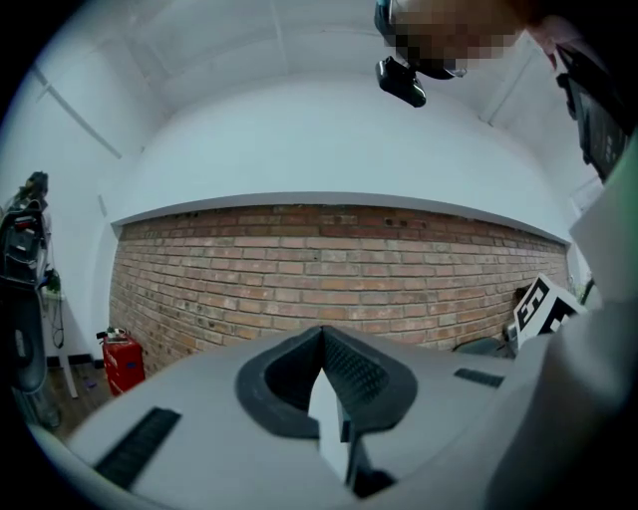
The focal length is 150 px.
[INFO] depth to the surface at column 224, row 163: 627 mm
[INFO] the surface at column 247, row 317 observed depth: 579 mm
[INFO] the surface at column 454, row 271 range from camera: 586 mm
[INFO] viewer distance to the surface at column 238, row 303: 595 mm
